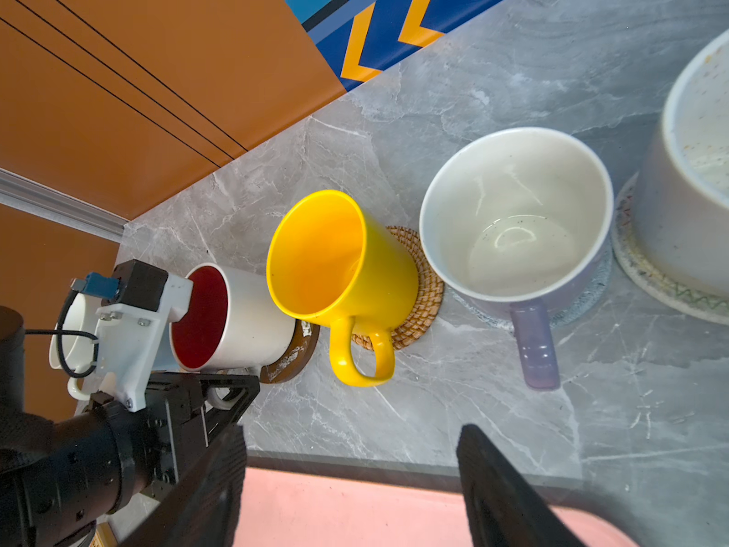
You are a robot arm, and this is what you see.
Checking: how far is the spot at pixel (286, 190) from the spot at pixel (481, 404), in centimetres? 31.8 cm.
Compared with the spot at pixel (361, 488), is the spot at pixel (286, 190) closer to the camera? No.
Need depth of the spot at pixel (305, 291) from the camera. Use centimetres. 23.4 cm.
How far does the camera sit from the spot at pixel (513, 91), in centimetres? 27.2 cm.
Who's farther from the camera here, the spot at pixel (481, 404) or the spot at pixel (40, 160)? The spot at pixel (40, 160).
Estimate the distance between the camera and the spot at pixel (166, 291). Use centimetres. 21.9 cm.
